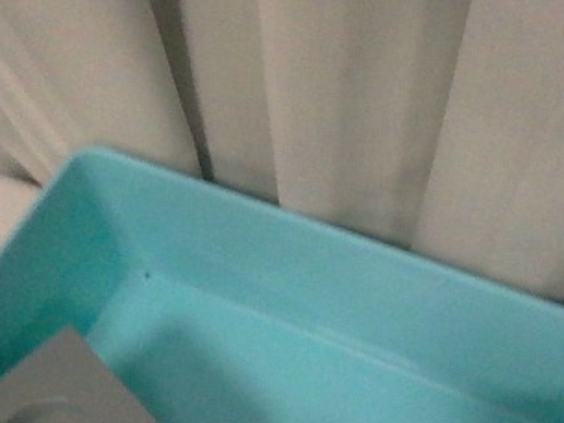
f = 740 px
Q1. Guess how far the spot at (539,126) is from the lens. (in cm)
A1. 23.6 centimeters

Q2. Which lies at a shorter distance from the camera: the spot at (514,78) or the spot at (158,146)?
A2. the spot at (514,78)

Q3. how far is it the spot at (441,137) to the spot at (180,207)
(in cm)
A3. 15.3 centimeters

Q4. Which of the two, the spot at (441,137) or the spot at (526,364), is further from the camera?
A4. the spot at (526,364)

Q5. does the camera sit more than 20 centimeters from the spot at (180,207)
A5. yes

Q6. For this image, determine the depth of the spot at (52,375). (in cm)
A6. 32.4 centimeters

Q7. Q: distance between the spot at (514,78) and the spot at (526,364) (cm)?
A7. 16.5 centimeters

